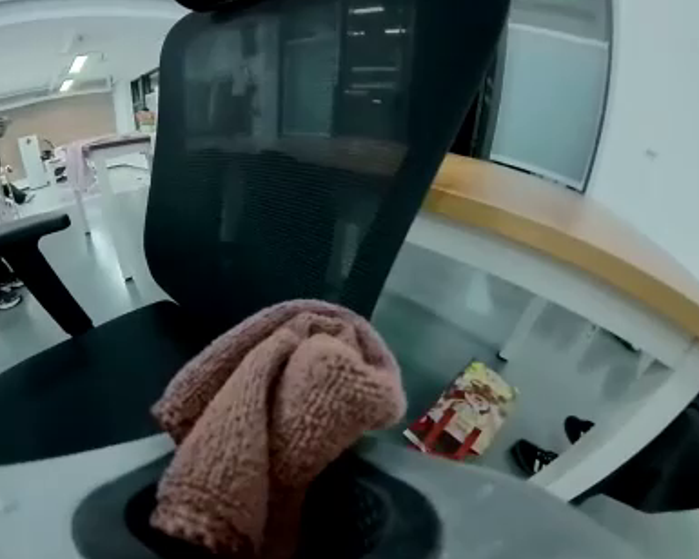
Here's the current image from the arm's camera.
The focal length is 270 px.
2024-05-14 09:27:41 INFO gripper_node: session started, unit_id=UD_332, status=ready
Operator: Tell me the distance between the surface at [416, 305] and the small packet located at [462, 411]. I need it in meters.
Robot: 0.73 meters
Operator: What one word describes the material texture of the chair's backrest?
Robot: Mesh
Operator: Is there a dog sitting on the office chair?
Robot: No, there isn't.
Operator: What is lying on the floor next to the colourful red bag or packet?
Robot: A pair of dark shoes is on the floor next to it.
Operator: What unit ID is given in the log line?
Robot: UD_332
